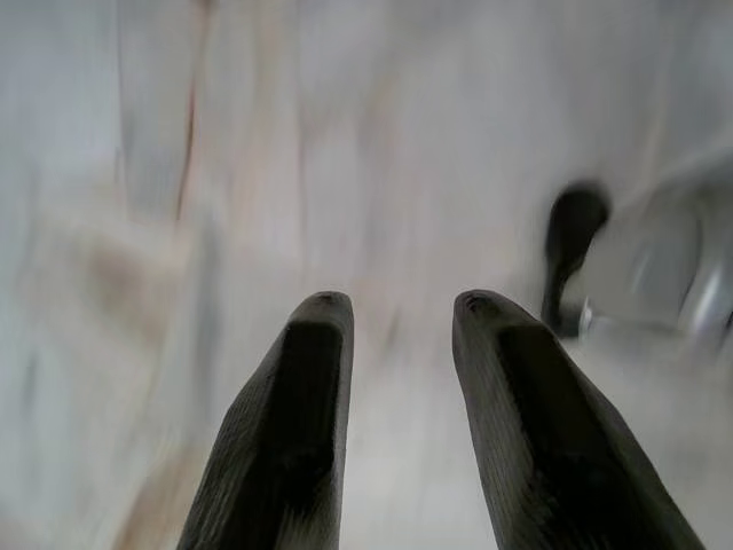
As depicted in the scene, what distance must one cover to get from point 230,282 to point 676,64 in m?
0.67

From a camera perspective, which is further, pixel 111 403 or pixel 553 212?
pixel 111 403

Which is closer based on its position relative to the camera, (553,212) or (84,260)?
(553,212)

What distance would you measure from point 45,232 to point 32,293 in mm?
118

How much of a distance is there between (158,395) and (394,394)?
16.67 inches

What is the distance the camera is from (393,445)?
2.156ft

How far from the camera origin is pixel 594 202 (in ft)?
1.89

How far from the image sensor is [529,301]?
0.60 m

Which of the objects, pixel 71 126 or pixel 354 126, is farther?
pixel 71 126

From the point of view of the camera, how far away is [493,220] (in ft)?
2.01

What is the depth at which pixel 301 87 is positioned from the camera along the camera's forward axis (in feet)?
2.22

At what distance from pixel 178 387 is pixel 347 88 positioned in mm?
554

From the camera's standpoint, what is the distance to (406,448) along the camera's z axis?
0.65 metres

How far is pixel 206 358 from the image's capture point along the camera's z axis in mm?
754

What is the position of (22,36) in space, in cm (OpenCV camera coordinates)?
(-63.9, -44.2, 85.1)

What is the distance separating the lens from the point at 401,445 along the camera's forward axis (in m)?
0.65

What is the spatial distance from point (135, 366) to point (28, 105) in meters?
0.52

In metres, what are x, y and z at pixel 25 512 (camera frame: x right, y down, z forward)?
(-0.659, 0.453, 0.889)

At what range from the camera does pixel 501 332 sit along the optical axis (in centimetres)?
7.5

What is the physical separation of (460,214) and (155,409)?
60.9 cm

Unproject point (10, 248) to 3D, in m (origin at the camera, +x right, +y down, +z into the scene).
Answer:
(-0.672, -0.053, 0.865)
